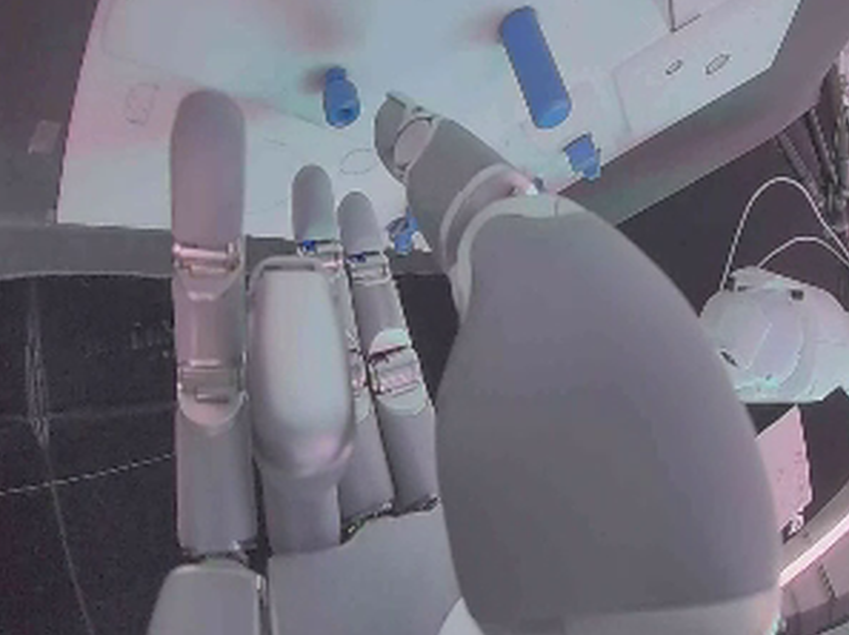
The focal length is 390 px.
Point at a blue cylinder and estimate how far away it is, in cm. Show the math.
Pixel: (535, 67)
Edge pixels: (514, 13), (556, 123)
Size in pixels = sqrt((556 - 514)^2 + (123 - 13)^2) = 118 px
Real size: about 4.0 cm
Depth = focal length * real size / size in pixels = 390 * 4.0 / 118 = 13.2 cm
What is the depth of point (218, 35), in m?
0.102
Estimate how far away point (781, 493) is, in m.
0.925
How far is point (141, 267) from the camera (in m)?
0.219
